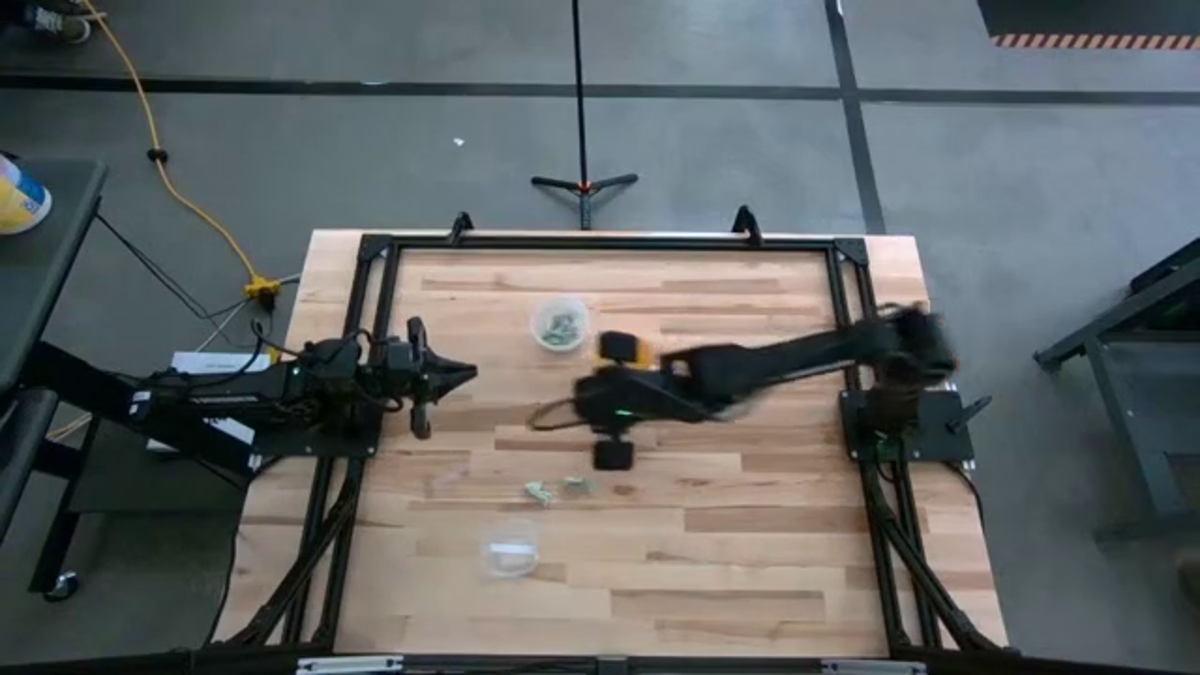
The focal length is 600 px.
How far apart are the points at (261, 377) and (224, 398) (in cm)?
5.8
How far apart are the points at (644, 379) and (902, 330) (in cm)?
31.0
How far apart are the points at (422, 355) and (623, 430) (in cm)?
32.8
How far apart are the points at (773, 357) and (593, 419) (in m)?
0.228
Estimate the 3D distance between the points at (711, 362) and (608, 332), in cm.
18.0
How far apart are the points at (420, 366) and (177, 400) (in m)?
0.339
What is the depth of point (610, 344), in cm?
80.9
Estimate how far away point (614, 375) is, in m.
0.682
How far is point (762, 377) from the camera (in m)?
0.666
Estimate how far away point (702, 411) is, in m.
0.674
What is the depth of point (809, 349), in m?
0.663
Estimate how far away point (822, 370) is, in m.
0.668
